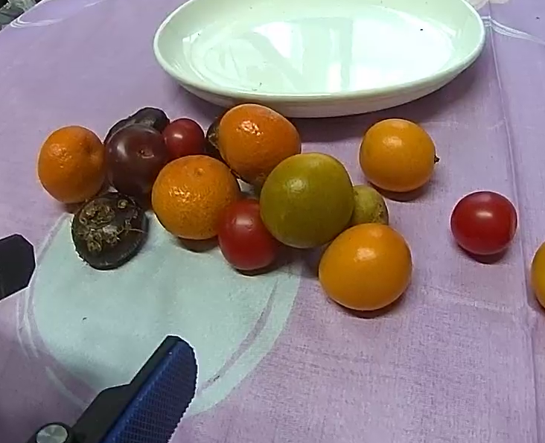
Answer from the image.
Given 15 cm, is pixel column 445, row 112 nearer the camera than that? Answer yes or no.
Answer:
no
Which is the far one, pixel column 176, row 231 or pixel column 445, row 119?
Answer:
pixel column 445, row 119
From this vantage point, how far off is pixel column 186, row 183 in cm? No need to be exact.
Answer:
22 cm
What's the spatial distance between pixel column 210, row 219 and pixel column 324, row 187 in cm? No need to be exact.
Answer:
6 cm
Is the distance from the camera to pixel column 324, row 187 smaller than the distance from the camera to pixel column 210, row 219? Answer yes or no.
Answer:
yes
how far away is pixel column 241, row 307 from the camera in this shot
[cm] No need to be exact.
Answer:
20 cm
